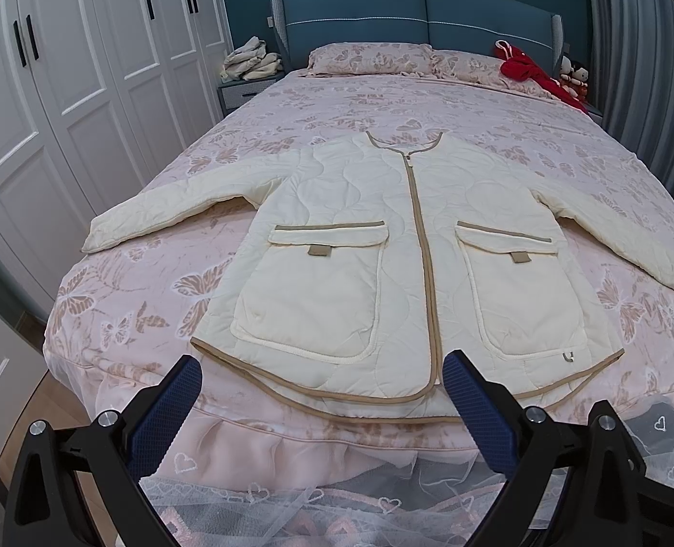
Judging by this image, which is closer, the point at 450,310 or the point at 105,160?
the point at 450,310

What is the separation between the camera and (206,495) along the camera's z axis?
19.2 cm

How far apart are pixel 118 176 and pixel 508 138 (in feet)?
5.034

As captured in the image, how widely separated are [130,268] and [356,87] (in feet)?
3.683

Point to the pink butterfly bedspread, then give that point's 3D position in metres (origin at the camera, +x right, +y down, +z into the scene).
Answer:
(320, 115), at (-0.045, -0.496, 0.832)

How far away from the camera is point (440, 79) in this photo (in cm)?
117.2

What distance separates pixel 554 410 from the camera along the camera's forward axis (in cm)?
23.5

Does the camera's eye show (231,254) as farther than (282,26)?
No

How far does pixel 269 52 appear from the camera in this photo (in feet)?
5.354

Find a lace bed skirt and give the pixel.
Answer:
(272, 499)

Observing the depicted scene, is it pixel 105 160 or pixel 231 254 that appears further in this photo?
pixel 105 160

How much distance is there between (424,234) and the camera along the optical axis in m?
0.399

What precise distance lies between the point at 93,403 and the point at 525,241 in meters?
0.668

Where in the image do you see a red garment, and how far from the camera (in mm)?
(532, 74), 1087 mm

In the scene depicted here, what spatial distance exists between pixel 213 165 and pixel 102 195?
30.86 inches

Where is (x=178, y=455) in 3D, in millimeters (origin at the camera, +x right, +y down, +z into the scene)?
(-152, 181, 218)

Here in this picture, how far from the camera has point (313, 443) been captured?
9.62 inches

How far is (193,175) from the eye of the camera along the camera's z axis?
0.617m

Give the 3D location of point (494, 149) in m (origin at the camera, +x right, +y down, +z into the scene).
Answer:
(0.409, -0.314, 0.633)

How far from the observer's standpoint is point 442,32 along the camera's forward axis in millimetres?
1281

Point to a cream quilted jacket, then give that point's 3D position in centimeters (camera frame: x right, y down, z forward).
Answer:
[368, 254], at (4.0, -2.4, 37.3)
